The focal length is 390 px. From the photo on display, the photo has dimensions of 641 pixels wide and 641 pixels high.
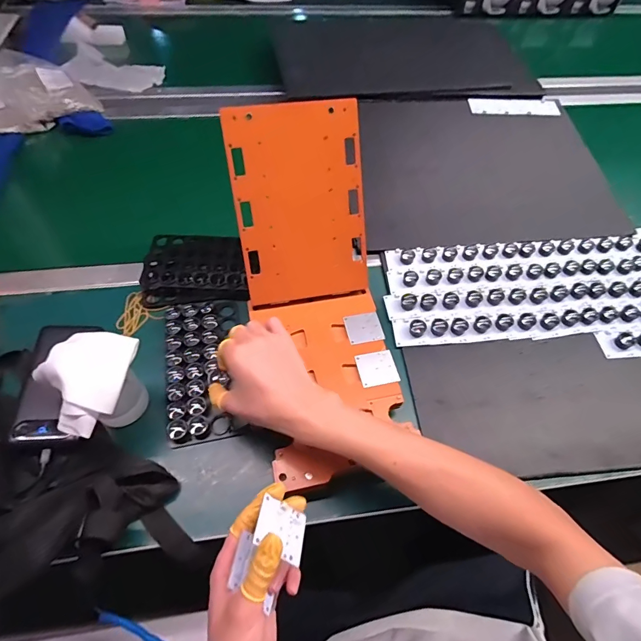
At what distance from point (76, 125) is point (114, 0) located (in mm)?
519

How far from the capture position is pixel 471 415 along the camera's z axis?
48.9 cm

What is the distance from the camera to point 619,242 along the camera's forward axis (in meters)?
0.63

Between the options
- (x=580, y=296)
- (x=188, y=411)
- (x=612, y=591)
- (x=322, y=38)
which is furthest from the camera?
(x=322, y=38)

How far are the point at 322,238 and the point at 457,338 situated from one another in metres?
0.23

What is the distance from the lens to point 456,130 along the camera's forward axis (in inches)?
31.82

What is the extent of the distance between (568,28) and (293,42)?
0.86 m

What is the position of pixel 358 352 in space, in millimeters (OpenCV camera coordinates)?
(48, 41, 498)

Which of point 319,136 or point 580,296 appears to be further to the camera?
point 580,296

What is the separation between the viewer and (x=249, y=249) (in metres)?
0.49

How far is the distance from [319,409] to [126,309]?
0.34m

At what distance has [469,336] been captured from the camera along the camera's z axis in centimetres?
54.8

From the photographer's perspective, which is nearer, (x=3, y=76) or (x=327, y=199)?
(x=327, y=199)

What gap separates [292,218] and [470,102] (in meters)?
0.54

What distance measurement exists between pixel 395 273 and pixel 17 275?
0.57 m

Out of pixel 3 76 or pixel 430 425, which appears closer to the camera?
pixel 430 425

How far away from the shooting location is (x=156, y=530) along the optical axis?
405 mm

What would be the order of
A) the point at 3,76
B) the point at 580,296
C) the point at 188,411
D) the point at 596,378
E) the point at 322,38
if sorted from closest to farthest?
the point at 188,411 → the point at 596,378 → the point at 580,296 → the point at 3,76 → the point at 322,38

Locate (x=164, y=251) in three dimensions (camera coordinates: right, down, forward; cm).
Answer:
(-23.3, -10.3, 58.4)

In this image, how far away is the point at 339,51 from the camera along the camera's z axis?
2.877 ft

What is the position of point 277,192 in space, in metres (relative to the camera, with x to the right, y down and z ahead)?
(-0.052, -0.155, 0.473)

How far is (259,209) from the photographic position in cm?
47.7

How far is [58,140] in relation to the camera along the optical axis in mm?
761
